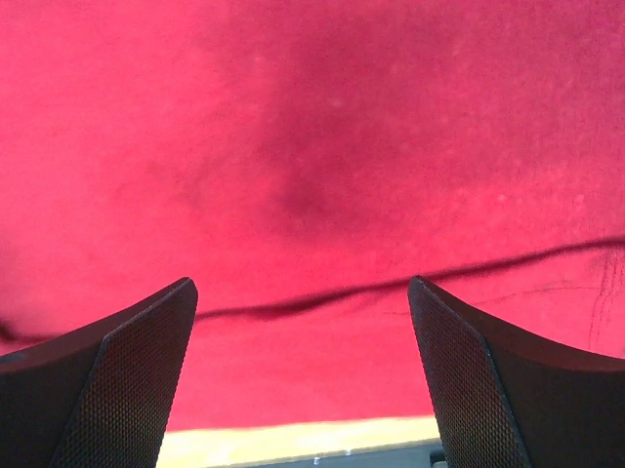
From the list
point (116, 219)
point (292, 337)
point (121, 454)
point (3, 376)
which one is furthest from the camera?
point (292, 337)

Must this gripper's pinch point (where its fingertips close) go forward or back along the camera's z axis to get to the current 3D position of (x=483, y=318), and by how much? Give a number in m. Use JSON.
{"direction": "back", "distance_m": 0.048}

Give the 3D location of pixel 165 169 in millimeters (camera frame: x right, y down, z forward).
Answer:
(-72, -32, 184)

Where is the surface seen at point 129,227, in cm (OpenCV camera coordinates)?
(-10.0, -0.5, 20.5)

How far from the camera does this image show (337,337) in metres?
0.236

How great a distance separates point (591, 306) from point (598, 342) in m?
0.031

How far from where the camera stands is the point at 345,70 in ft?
0.497

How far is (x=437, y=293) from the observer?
124mm

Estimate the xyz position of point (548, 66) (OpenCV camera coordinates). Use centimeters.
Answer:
(8.8, -6.4, 14.3)

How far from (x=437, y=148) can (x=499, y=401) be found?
113mm

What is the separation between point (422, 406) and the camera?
0.878 ft

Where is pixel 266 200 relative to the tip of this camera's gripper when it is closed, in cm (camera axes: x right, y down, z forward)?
(-1.8, -3.7, 3.8)

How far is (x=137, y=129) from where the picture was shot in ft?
0.572

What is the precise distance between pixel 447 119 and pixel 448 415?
11.2cm

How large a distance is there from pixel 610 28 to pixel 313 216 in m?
0.135

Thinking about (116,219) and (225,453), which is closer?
(116,219)

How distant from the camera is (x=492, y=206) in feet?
0.577

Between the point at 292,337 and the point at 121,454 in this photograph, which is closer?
the point at 121,454

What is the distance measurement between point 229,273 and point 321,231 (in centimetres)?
6.1

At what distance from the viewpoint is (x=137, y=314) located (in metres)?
0.106

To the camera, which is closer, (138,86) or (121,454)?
(121,454)

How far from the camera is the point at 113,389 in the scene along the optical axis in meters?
0.090

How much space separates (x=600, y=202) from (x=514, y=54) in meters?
0.081

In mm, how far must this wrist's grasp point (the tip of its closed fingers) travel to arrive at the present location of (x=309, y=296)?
72

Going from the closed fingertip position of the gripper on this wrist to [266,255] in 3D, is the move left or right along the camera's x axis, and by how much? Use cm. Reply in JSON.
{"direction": "left", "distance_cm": 2.0}

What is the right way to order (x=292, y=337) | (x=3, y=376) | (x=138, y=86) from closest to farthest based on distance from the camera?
(x=3, y=376) < (x=138, y=86) < (x=292, y=337)

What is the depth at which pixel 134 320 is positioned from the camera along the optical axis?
0.102m
